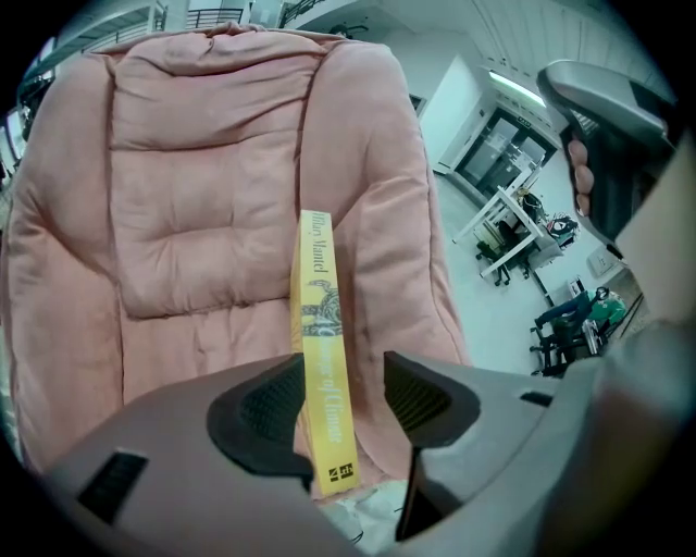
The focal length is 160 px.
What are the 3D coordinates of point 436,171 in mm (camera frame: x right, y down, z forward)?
(2404, -2786, 3628)

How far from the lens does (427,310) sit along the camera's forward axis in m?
0.16

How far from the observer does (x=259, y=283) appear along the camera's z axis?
0.26m

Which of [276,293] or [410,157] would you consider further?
[276,293]

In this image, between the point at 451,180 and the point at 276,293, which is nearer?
the point at 276,293

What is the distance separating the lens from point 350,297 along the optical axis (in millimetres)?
183

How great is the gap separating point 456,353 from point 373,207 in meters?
0.18

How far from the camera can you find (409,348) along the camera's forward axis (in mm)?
149

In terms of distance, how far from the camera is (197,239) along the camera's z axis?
8.60 inches

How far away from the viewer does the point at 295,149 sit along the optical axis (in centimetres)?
22.1

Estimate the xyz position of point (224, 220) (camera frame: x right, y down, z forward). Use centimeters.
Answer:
(-20.1, -9.2, 22.8)

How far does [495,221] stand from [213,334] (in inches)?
127.84

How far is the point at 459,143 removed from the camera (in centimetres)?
312.0

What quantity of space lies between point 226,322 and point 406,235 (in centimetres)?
31.6

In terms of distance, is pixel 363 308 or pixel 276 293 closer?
pixel 363 308

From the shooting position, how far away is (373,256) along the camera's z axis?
6.94 inches

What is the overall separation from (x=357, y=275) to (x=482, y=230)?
2.86 m
